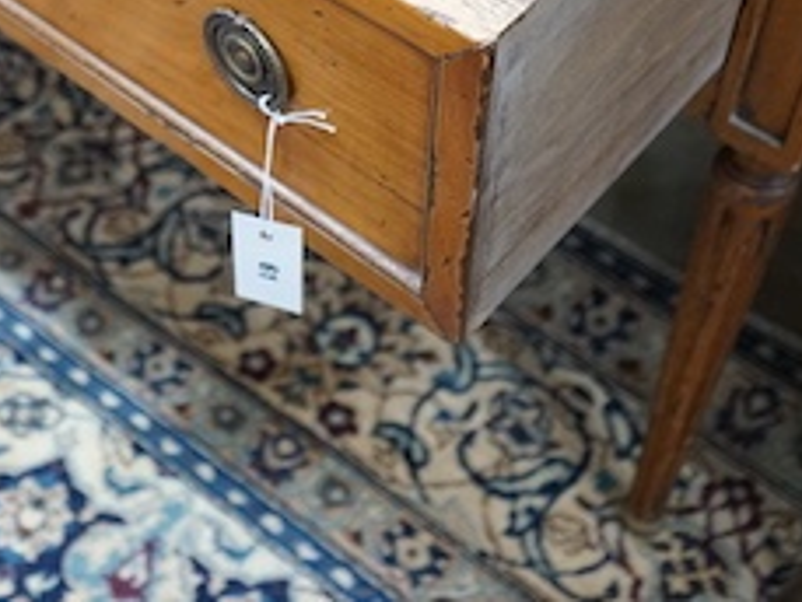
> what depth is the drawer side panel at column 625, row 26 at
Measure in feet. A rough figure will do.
Looks like 4ft.
